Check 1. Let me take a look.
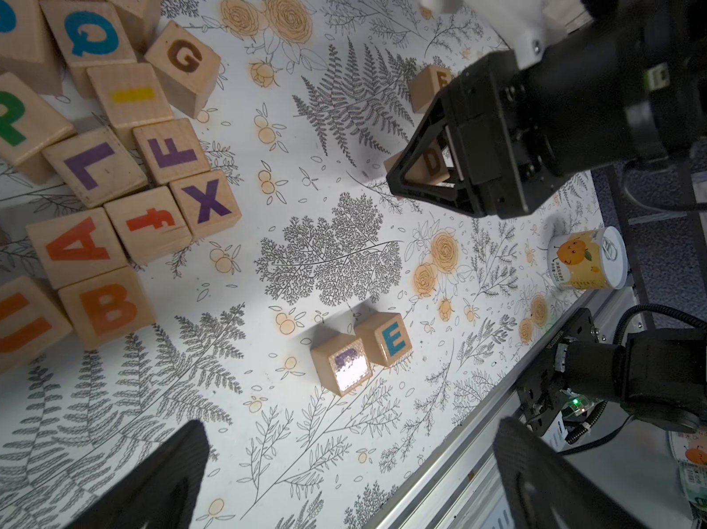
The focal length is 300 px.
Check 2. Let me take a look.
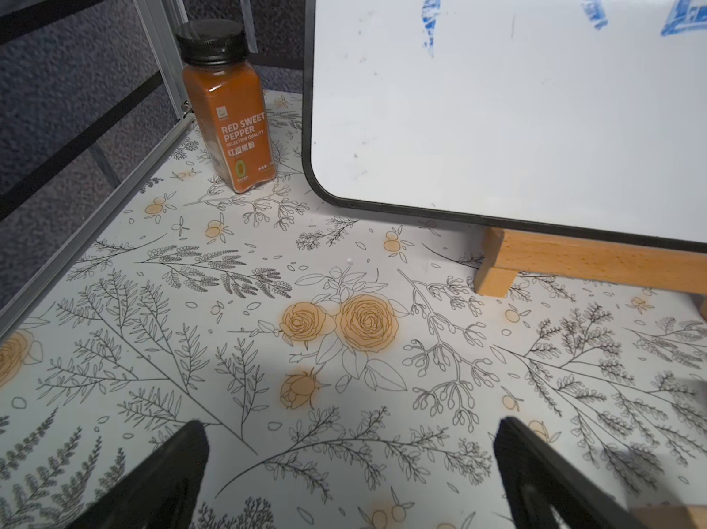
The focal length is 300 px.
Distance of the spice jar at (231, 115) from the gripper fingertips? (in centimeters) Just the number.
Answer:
20.5
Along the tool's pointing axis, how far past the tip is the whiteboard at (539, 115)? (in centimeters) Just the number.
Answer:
10.6
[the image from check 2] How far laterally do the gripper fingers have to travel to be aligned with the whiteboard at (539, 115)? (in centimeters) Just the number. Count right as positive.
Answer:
+9.9
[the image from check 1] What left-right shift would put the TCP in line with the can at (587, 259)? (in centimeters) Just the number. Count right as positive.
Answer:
+30.3
